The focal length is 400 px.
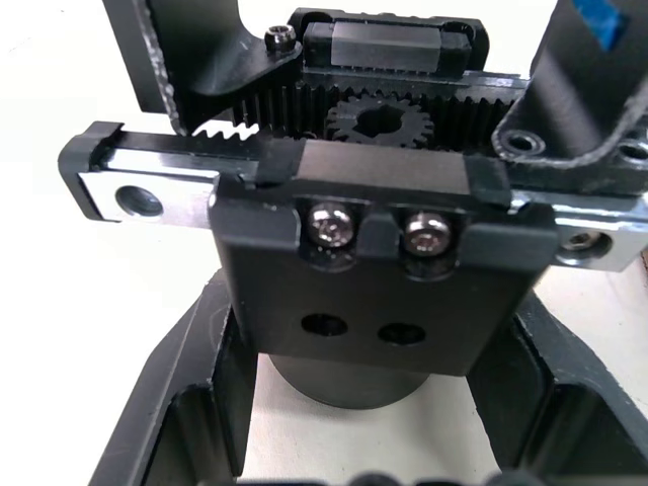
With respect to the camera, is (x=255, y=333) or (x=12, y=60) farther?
(x=12, y=60)

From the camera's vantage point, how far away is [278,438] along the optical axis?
93 millimetres

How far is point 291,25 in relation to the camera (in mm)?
75

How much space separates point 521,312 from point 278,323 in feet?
0.136

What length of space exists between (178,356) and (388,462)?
0.184ft

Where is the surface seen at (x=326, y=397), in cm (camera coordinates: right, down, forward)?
(0.1, 3.6, 9.3)

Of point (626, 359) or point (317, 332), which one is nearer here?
point (317, 332)

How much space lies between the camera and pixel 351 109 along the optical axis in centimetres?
6.5

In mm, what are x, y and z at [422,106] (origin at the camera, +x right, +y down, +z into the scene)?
(18, -24, 70)

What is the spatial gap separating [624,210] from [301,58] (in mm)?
56

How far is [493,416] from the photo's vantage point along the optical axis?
73 millimetres

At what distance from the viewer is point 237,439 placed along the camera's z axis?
67 millimetres

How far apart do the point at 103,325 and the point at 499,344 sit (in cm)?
9.7

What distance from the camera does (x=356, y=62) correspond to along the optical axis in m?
0.073

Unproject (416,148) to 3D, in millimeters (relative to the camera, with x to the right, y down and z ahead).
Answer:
(14, -14, 60)

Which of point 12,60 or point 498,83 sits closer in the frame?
point 498,83

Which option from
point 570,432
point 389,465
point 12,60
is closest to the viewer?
point 570,432

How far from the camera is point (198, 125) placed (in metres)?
0.063

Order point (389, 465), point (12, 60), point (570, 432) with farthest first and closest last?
point (12, 60)
point (389, 465)
point (570, 432)

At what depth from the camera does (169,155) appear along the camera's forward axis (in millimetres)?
60

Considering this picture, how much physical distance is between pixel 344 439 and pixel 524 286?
0.061 metres

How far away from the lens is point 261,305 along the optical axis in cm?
5.9
